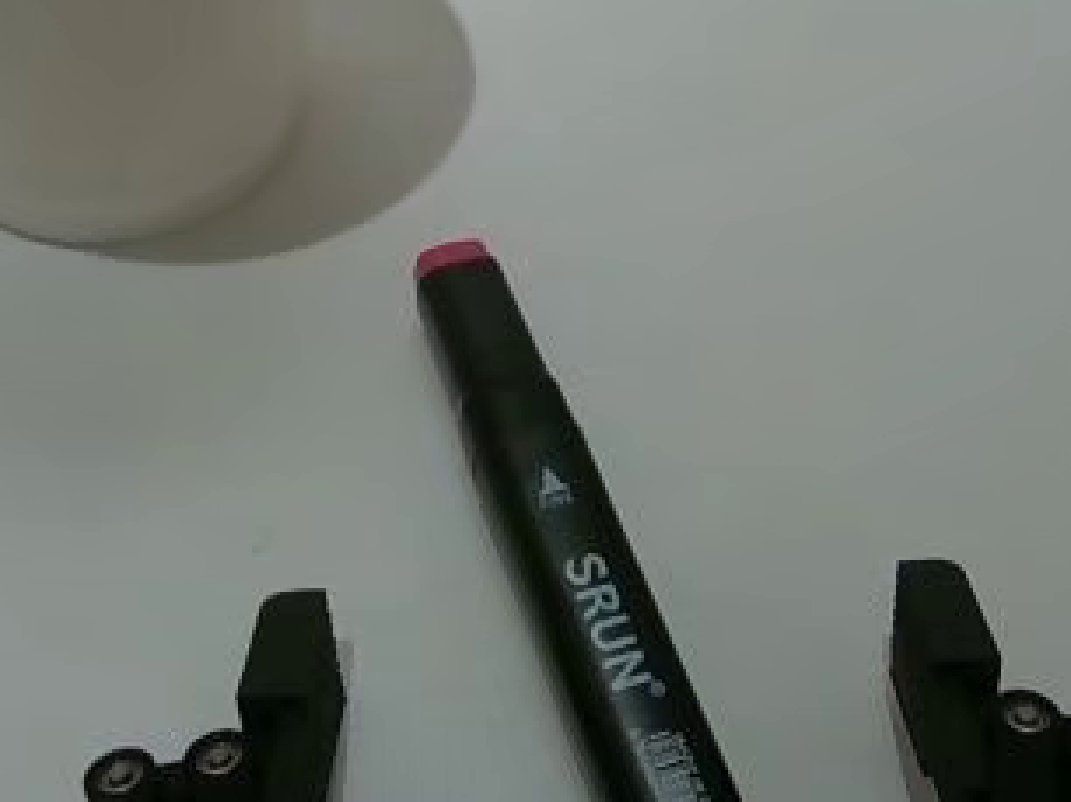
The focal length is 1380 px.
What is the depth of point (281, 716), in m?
0.153
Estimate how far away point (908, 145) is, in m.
0.261
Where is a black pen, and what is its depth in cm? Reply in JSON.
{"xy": [652, 758], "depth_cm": 16.4}
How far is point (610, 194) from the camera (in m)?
0.247
